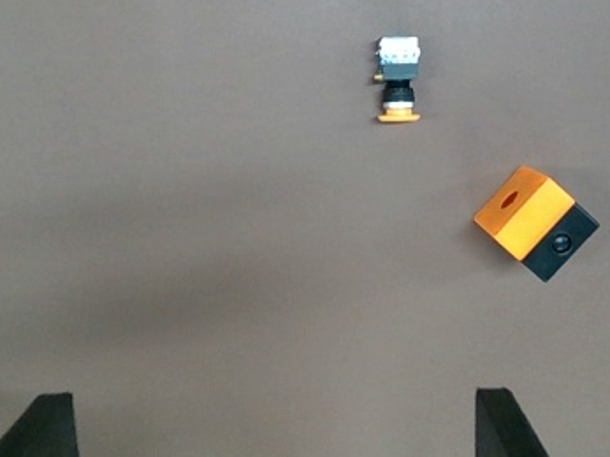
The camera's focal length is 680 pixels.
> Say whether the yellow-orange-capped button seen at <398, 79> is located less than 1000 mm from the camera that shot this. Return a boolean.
True
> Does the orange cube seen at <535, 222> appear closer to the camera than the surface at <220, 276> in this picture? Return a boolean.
True
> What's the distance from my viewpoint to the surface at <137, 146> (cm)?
64.2 cm.
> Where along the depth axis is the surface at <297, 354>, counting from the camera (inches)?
27.4 in.
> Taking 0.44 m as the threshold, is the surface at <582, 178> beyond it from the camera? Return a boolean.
True
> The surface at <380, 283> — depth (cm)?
67.8 cm.
